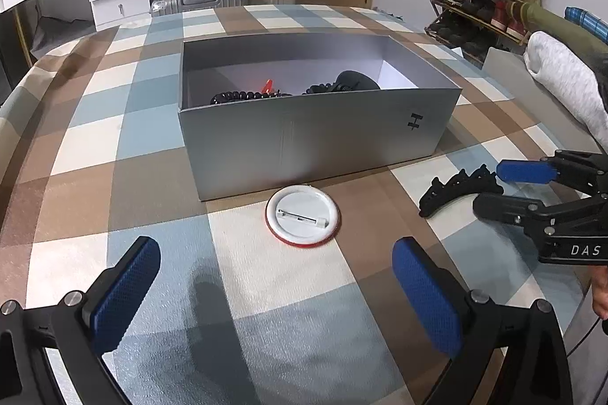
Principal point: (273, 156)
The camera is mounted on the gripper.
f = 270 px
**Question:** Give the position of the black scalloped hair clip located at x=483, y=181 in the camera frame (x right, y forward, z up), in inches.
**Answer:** (6.2, 6.4, -0.5)

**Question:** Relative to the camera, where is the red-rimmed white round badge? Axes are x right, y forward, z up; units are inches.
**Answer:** (0.6, 6.1, -1.2)

